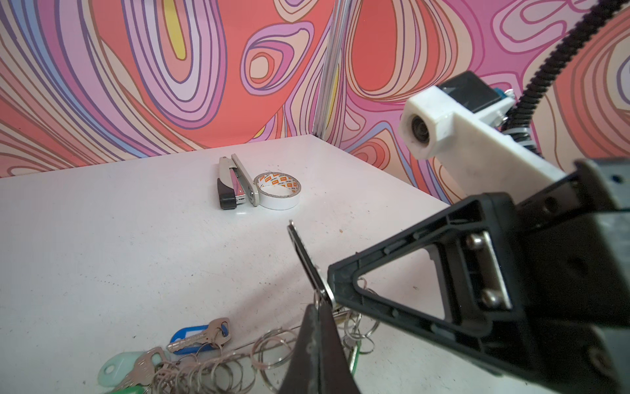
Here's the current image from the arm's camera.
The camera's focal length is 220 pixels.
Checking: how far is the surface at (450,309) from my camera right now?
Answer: 4.1 in
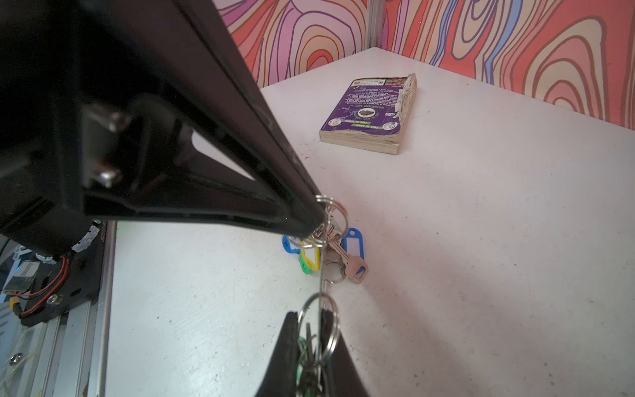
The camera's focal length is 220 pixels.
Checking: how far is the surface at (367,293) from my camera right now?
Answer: 8.6 in
